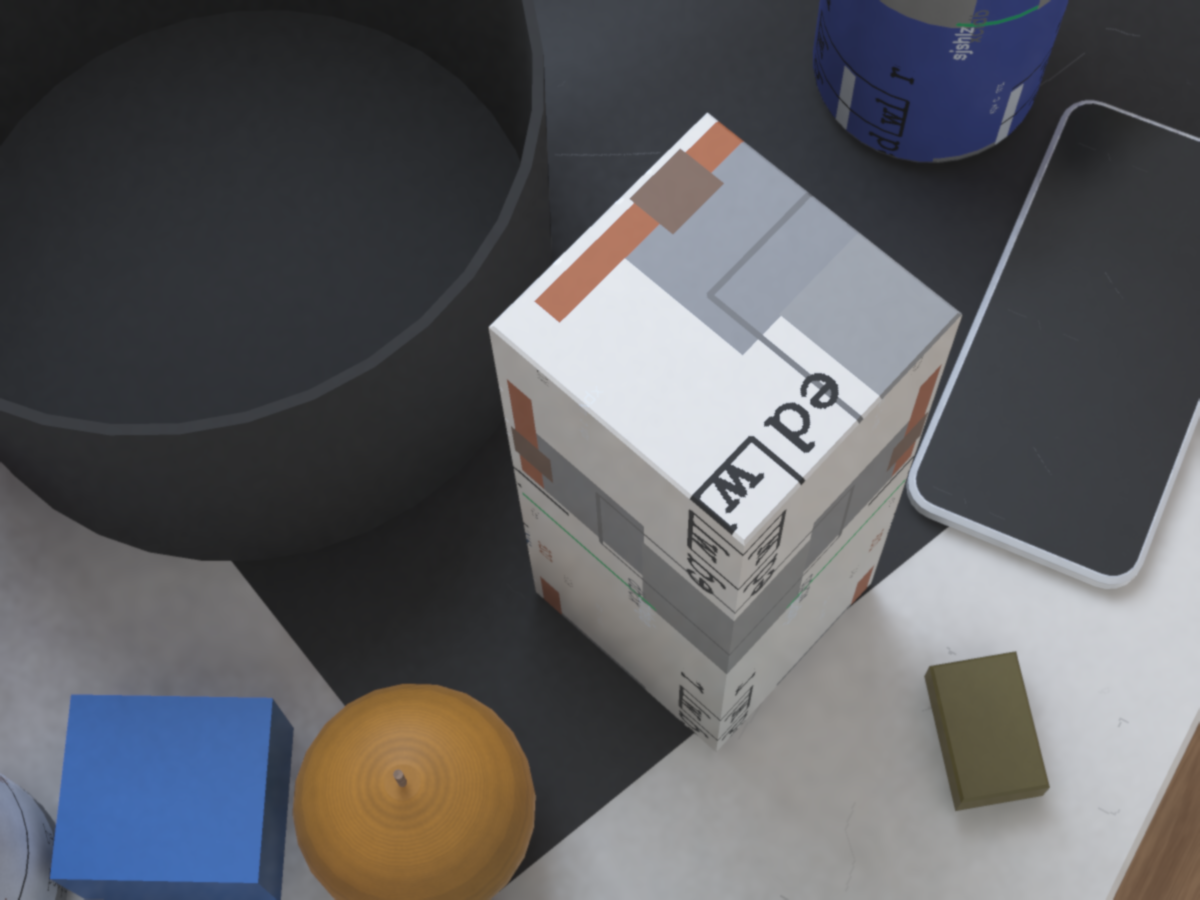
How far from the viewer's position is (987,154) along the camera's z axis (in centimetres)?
67.7

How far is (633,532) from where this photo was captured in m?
0.486

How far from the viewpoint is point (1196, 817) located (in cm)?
132.7

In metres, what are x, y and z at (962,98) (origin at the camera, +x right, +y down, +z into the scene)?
(0.110, -0.106, 0.634)

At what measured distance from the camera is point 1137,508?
62.5cm

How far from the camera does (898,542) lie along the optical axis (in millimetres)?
632

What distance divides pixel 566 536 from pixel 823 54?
0.206m

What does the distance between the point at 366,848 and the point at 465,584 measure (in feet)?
0.351

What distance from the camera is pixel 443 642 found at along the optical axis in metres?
0.624

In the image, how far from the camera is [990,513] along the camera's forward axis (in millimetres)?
626

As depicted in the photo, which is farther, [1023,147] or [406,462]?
[1023,147]

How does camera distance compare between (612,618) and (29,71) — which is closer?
(612,618)

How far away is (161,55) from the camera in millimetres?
692

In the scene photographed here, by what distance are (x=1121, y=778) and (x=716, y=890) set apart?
122 mm

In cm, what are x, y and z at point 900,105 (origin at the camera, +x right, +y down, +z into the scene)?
(9.2, -10.6, 64.3)

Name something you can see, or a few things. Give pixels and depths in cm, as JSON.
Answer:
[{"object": "box", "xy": [715, 423], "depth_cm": 43.5}, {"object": "block", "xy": [173, 798], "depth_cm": 57.2}]

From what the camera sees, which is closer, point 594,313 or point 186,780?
point 594,313

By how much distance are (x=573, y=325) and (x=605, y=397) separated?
0.058 ft
